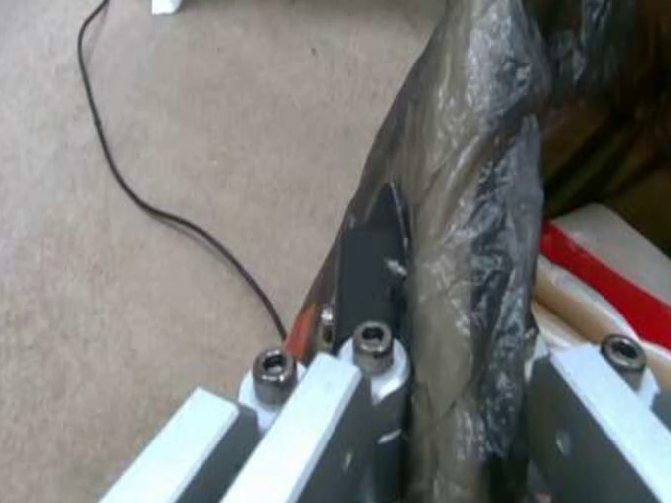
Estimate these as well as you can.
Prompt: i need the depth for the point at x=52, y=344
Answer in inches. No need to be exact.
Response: Its depth is about 23 inches.

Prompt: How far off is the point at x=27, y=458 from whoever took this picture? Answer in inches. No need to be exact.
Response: The point at x=27, y=458 sits about 21 inches away.

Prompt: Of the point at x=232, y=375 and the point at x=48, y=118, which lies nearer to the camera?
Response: Should be the point at x=232, y=375.

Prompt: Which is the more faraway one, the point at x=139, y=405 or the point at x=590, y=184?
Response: I think the point at x=139, y=405.

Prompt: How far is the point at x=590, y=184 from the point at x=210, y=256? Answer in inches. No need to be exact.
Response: Somewhere around 18 inches.

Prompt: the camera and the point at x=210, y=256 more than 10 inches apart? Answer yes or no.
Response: Yes.

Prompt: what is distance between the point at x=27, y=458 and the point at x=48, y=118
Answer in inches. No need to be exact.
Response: It's about 16 inches.

